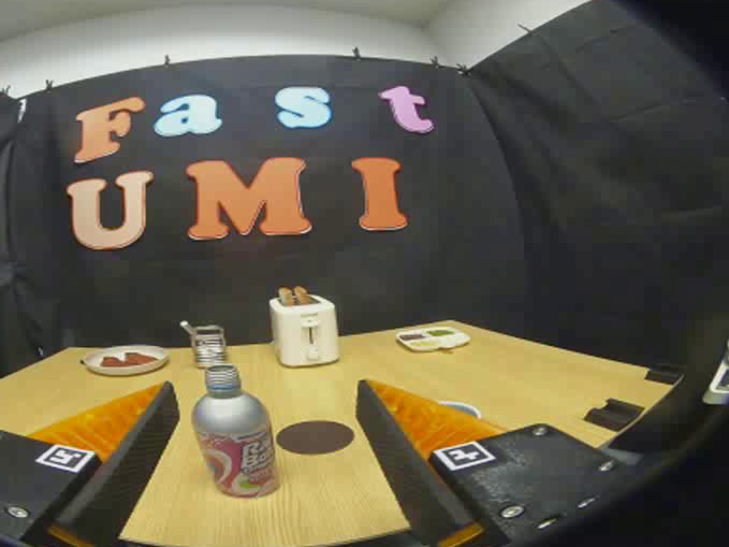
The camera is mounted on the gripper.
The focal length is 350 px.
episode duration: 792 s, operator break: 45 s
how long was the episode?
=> 792 s
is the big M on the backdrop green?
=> No, the M is orange.
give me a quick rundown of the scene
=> A two-jaw gripper with orange and black fingers is facing a light wood table with several kitchen-type items and a drink container on it. Behind the table is a black cloth backdrop with big colored letters on it, and white wall shows above the cloth.
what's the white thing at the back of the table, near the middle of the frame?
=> It's a white toaster with slices of bread sticking out of the top.
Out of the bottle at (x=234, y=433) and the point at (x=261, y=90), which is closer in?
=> The bottle at (x=234, y=433)
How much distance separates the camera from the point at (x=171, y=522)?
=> Around 0.198 m
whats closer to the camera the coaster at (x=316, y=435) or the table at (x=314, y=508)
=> The table
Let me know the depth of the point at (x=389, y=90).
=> Around 1.035 m
